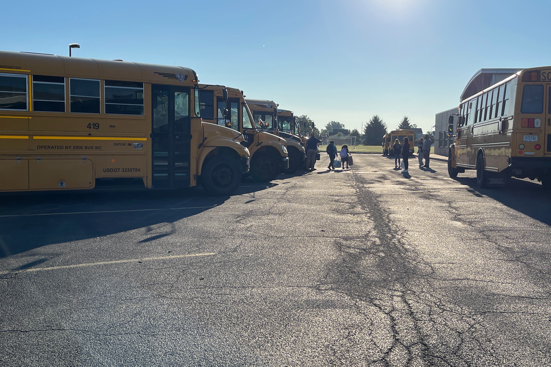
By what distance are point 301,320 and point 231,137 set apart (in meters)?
8.87

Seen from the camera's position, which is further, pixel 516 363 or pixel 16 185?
pixel 16 185

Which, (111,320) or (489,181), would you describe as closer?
(111,320)

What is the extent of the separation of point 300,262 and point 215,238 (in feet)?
5.85

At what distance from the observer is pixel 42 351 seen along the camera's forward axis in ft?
10.2

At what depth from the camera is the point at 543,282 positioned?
4656mm

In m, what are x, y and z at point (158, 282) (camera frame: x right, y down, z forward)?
(-1.19, 1.01, 4.66)

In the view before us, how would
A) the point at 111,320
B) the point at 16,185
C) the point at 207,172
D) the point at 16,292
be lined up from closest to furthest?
the point at 111,320 < the point at 16,292 < the point at 16,185 < the point at 207,172

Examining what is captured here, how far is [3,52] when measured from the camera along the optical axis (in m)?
9.51

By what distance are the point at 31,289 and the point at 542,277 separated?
5.18 metres

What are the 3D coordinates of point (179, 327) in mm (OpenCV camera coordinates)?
(-729, 1094, 3494)

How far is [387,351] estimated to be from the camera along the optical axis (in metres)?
3.08

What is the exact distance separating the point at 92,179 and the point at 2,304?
20.8 feet

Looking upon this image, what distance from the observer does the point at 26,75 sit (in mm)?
9523

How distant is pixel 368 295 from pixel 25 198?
9683mm

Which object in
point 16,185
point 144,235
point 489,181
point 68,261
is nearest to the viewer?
point 68,261

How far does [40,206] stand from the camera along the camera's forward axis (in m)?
9.84

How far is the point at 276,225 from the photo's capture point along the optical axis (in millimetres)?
7797

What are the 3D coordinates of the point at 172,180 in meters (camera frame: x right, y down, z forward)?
(-2.45, -0.06, 10.94)

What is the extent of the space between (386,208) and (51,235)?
6526mm

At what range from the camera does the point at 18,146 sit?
9500mm

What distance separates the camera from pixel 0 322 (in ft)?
11.8

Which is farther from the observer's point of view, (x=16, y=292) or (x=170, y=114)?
(x=170, y=114)
